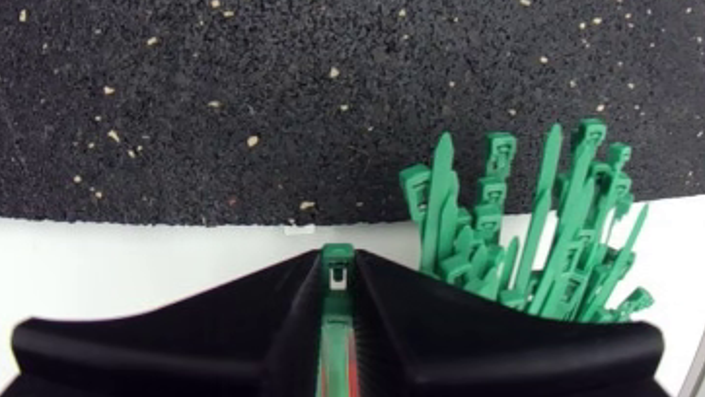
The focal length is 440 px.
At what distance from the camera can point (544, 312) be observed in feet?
0.463

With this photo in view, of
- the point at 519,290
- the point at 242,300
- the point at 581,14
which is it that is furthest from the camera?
the point at 581,14

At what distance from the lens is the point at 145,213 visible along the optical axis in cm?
18.9

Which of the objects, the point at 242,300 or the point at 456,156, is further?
the point at 456,156

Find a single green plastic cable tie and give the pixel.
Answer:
[337, 283]

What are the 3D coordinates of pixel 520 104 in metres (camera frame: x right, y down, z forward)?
(0.086, -0.046, 0.210)

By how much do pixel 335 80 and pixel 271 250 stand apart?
88 mm

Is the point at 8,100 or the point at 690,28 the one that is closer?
the point at 8,100

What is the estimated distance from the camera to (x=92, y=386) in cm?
3.9

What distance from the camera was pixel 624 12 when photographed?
0.687ft

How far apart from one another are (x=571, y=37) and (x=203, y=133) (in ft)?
0.637

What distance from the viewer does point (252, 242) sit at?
21.4 cm

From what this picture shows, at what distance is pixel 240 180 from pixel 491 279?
0.117 m

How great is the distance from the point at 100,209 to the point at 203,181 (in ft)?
0.176

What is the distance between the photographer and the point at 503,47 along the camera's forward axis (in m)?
0.201

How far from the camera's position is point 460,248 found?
0.124 m

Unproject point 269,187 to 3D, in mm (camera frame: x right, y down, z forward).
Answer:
(-37, -5, 197)

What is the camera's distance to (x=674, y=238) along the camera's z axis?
28.0 cm
